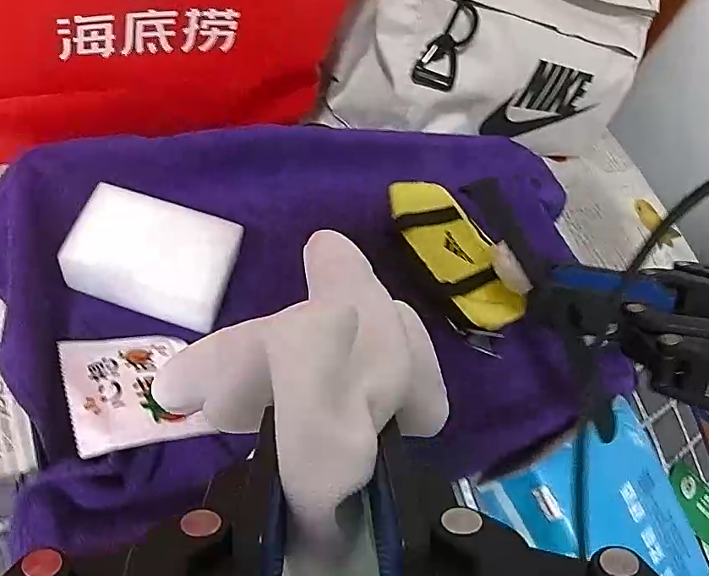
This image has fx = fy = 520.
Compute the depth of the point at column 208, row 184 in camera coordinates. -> 0.286 meters
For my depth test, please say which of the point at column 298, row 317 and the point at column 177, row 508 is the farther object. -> the point at column 177, row 508
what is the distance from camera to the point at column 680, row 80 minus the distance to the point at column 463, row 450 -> 0.325 meters
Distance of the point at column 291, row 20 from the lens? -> 0.258 meters
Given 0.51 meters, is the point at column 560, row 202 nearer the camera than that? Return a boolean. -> true
